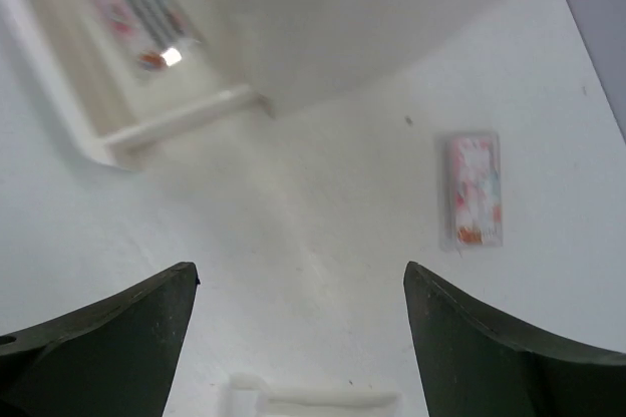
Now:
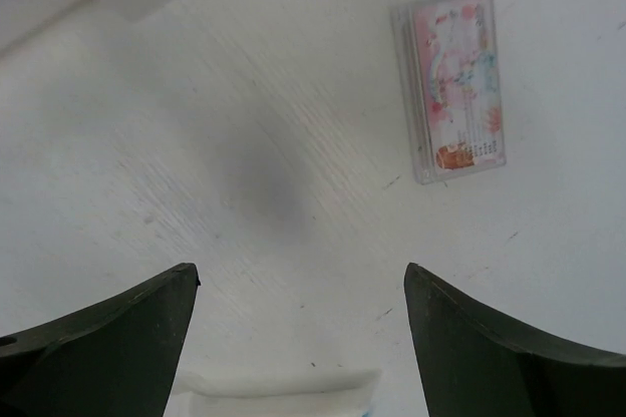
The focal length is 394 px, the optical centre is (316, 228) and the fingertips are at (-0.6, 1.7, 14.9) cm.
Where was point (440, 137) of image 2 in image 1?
[461, 220]
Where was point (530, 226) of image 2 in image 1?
[517, 292]
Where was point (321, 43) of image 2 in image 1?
[390, 150]
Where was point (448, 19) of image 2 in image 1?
[471, 147]
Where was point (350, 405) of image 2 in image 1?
[380, 416]
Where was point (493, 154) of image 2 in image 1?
[494, 237]
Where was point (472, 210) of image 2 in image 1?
[477, 275]
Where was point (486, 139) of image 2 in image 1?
[490, 226]
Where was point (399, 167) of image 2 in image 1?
[430, 239]
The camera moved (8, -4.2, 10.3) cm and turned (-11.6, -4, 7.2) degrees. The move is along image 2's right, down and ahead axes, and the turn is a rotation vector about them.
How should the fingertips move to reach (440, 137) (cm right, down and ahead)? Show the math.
In image 1: (461, 220)
Lens distortion: small
Without the rotation = (461, 220) rotated by (11.6, 4, -7.2) degrees = (491, 116)
Parallax in x = 491 - 440 = 51 px
Pixels from centre = 491 - 316 = 175 px
Depth = (focal length * move right - pixels from centre * move ahead) / parallax = (394 * 8 - 175 * 10.3) / 51 = (3152 - 1802.5) / 51 = 1349.5 / 51 = 26.5 cm
Right of the camera = (x - centre x) * depth / focal length = (440 - 316) * 26.5 / 394 = 8.3 cm
Down from the camera = (y - centre y) * depth / focal length = (137 - 228) * 26.5 / 394 = -6.1 cm
Offset = (right, down, depth) - fingertips = (8.3, -6.1, 26.5) - (-0.6, 1.7, 14.9) = (8.9, -7.8, 11.6) cm
Between the fingers? no
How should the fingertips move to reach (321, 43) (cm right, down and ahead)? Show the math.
In image 1: (390, 150)
Lens distortion: small
Without the rotation = (390, 150) rotated by (11.6, 4, -7.2) degrees = (408, 49)
Parallax in x = 408 - 321 = 87 px
Pixels from centre = 408 - 316 = 92 px
Depth = (focal length * move right - pixels from centre * move ahead) / parallax = (394 * 8 - 92 * 10.3) / 87 = (3152 - 947.6) / 87 = 2204.4 / 87 = 25.3 cm
Right of the camera = (x - centre x) * depth / focal length = (321 - 316) * 25.3 / 394 = 0.3 cm
Down from the camera = (y - centre y) * depth / focal length = (43 - 228) * 25.3 / 394 = -11.9 cm
Offset = (right, down, depth) - fingertips = (0.3, -11.9, 25.3) - (-0.6, 1.7, 14.9) = (0.9, -13.6, 10.4) cm
Between the fingers? no
